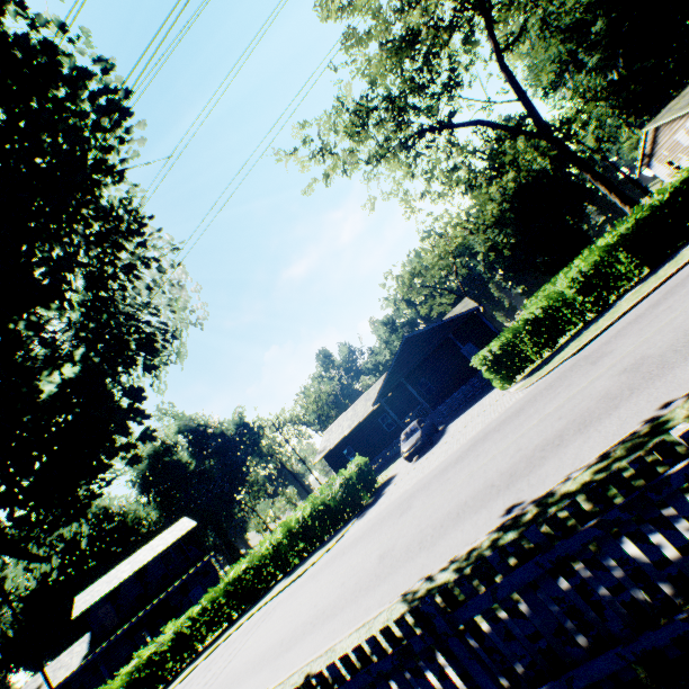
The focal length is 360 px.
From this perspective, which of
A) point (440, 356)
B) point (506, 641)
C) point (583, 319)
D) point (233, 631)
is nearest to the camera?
point (506, 641)

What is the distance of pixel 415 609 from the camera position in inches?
131

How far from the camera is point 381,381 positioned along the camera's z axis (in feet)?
125

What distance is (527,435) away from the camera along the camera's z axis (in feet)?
31.8

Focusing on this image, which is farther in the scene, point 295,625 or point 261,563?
point 261,563

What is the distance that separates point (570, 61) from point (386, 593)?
68454 mm

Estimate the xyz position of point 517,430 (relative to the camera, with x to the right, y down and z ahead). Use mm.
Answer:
(5177, 2581, 10754)

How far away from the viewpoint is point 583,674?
2.81 m

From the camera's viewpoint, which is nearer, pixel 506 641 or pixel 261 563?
pixel 506 641

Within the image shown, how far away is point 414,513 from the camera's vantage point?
37.9 ft

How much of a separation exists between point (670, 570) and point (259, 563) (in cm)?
2404

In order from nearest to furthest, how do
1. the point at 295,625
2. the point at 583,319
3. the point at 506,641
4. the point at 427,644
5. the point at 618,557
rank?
the point at 618,557 → the point at 506,641 → the point at 427,644 → the point at 295,625 → the point at 583,319

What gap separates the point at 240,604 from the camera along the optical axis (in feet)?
70.7

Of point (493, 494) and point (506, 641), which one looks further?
point (493, 494)

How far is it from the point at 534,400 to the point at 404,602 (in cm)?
831

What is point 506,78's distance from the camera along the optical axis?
62.9 feet

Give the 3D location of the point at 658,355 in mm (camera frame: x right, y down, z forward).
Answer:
(6711, 232, 7682)

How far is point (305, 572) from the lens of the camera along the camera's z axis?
17577mm

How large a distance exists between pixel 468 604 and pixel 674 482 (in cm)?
189

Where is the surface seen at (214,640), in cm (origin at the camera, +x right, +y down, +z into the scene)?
(-747, 1700, 2069)

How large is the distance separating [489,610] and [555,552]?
80 centimetres

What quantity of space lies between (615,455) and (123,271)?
11579mm

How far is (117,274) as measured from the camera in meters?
11.0
